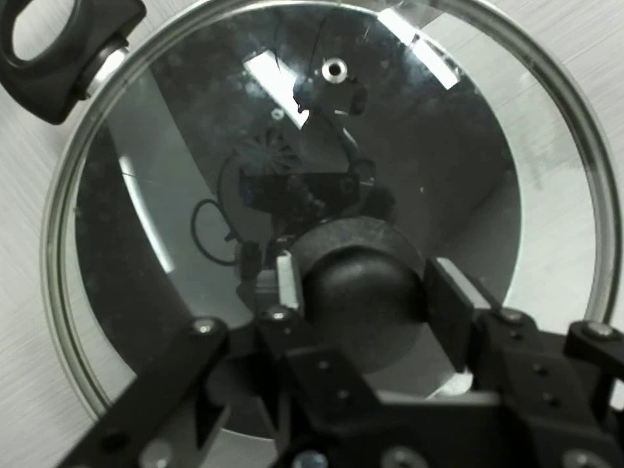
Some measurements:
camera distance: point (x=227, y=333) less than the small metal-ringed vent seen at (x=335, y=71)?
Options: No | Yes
Yes

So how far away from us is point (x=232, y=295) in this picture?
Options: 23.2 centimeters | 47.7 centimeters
23.2 centimeters

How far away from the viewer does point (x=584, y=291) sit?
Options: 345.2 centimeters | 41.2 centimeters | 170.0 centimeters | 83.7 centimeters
41.2 centimeters

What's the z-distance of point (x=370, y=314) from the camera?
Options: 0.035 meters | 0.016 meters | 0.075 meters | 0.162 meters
0.162 meters

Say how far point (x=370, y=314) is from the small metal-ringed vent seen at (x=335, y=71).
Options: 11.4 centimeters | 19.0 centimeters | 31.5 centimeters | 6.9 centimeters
11.4 centimeters

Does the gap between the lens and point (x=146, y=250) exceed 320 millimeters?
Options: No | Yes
No

